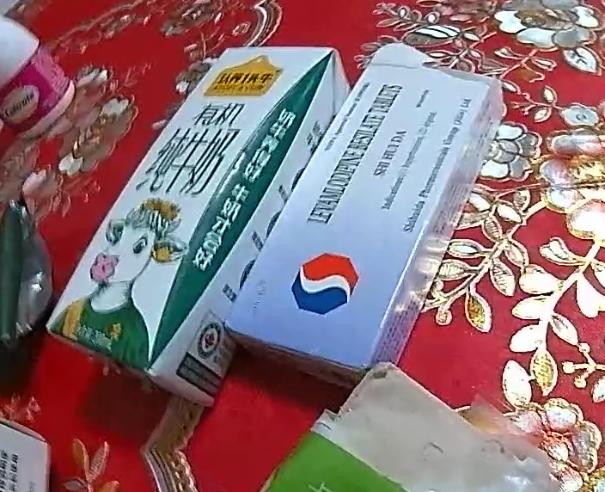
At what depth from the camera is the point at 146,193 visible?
0.516 feet

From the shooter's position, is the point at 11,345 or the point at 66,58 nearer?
the point at 11,345

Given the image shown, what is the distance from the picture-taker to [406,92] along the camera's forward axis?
6.78 inches

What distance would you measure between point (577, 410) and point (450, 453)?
1.58 inches

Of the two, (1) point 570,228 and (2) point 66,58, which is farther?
(2) point 66,58

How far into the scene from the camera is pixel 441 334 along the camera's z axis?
0.458 feet

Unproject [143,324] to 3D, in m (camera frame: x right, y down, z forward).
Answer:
(-0.041, 0.018, 0.130)

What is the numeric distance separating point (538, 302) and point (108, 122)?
238 millimetres

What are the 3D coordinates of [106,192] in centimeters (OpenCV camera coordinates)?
(-9.1, -2.8, 23.7)

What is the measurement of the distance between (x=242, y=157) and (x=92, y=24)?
34.2cm

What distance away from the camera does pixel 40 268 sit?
0.204m

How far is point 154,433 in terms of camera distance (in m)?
0.154

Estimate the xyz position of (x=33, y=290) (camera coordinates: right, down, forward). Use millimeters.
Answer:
(-109, 12, 195)

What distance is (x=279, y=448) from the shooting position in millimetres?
137

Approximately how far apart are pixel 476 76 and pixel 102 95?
22.5cm

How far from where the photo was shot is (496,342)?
0.435 feet

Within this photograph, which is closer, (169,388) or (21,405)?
(169,388)

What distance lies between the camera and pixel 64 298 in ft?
0.487

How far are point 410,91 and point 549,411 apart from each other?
111 millimetres

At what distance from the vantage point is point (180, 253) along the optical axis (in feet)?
0.453

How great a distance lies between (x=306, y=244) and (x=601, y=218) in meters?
0.089

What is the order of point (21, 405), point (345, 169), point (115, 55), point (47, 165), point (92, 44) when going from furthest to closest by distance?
point (92, 44), point (115, 55), point (47, 165), point (21, 405), point (345, 169)

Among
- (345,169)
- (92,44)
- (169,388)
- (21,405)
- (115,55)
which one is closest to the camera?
(169,388)
